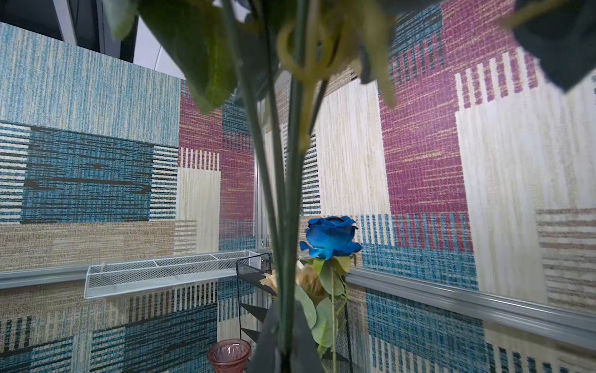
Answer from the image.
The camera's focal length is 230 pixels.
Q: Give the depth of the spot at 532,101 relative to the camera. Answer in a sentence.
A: The distance between the lens and the spot at 532,101 is 13.4 inches.
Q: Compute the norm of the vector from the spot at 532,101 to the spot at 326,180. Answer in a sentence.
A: Measured in 3D, the distance from the spot at 532,101 to the spot at 326,180 is 15.7 inches.
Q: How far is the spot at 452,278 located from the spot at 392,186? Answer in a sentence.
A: The real-world distance between the spot at 452,278 and the spot at 392,186 is approximately 7.2 inches.
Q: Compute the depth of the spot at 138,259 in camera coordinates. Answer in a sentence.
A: The estimated depth of the spot at 138,259 from the camera is 24.9 inches.
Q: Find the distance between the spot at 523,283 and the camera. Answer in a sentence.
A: The camera sees the spot at 523,283 at a depth of 13.8 inches.
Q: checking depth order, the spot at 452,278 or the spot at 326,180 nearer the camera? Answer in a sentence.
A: Looking at the spot at 452,278 and the spot at 326,180, what sits nearer the lens is the spot at 452,278.
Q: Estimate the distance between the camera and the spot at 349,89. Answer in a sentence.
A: Seen from the camera, the spot at 349,89 lies at a depth of 22.6 inches.
